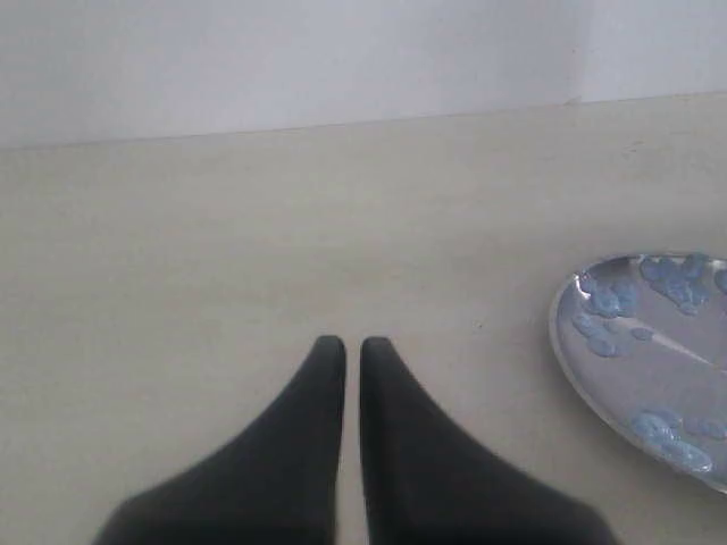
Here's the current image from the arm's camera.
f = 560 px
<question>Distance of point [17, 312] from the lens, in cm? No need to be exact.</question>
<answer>36</answer>
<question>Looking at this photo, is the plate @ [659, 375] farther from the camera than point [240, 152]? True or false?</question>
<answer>False.</answer>
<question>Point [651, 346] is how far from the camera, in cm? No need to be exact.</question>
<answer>30</answer>
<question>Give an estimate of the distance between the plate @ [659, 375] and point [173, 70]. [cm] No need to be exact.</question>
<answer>47</answer>
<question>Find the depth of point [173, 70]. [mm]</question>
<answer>535</answer>
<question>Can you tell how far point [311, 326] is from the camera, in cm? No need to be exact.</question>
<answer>34</answer>
